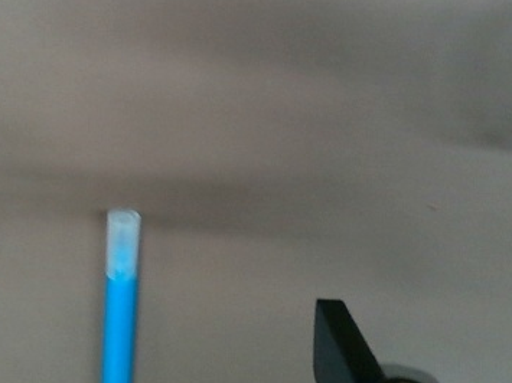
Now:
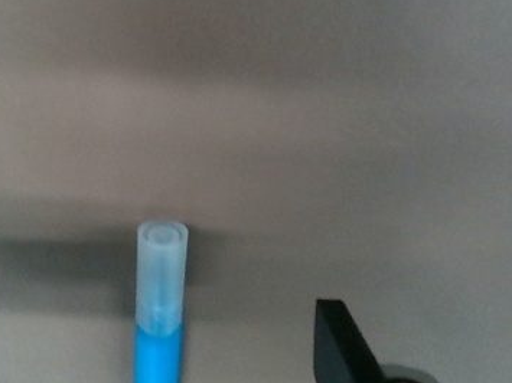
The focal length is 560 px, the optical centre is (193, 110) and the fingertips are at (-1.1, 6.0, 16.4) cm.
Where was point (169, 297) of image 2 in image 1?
[127, 257]
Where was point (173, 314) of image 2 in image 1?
[130, 269]
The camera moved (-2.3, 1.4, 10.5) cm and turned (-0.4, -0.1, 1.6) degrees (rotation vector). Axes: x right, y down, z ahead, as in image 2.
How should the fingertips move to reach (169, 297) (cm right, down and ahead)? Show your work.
Same point in image 1: (127, 257)
Lens distortion: small
With the camera's turn undone = (127, 257) rotated by (0.4, 0.1, -1.6) degrees = (132, 255)
Parallax in y = 255 - 297 = -42 px
Pixels from centre = 255 - 110 = 145 px
Depth = (focal length · move down - pixels from centre · move ahead) / parallax = (560 · 1.4 - 145 · 10.5) / (-42) = (784 - 1522.5) / (-42) = -738.5 / (-42) = 17.6 cm
Right of the camera = (x - centre x) · depth / focal length = (169 - 193) · 17.6 / 560 = -0.8 cm
Down from the camera = (y - centre y) · depth / focal length = (297 - 110) · 17.6 / 560 = 5.9 cm
Offset = (right, down, depth) - fingertips = (-0.8, 5.9, 17.6) - (-1.1, 6.0, 16.4) = (0.3, -0.1, 1.2) cm
Between the fingers? maybe
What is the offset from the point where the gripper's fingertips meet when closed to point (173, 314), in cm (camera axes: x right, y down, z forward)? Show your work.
Same point in image 1: (130, 269)
Lens distortion: small
With the camera's turn undone = (130, 269) rotated by (0.4, 0.1, -1.6) degrees = (136, 266)
Parallax in y = 266 - 314 = -48 px
Pixels from centre = 266 - 110 = 156 px
Depth = (focal length · move down - pixels from centre · move ahead) / parallax = (560 · 1.4 - 156 · 10.5) / (-48) = (784 - 1638) / (-48) = -854 / (-48) = 17.8 cm
Right of the camera = (x - centre x) · depth / focal length = (173 - 193) · 17.8 / 560 = -0.6 cm
Down from the camera = (y - centre y) · depth / focal length = (314 - 110) · 17.8 / 560 = 6.5 cm
Offset = (right, down, depth) - fingertips = (-0.6, 6.5, 17.8) - (-1.1, 6.0, 16.4) = (0.5, 0.5, 1.4) cm
Between the fingers? maybe
